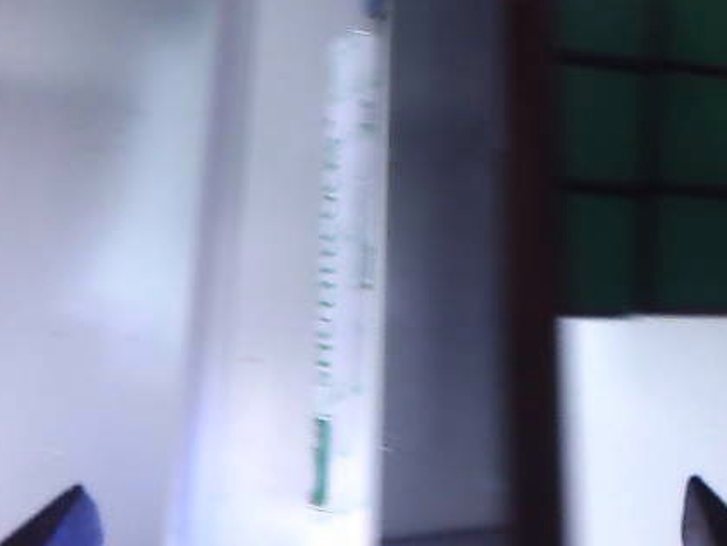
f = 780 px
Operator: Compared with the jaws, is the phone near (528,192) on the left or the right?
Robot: right
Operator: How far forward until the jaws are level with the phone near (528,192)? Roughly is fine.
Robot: 2 cm
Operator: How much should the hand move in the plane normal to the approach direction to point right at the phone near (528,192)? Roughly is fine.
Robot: right by 2 cm and up by 3 cm
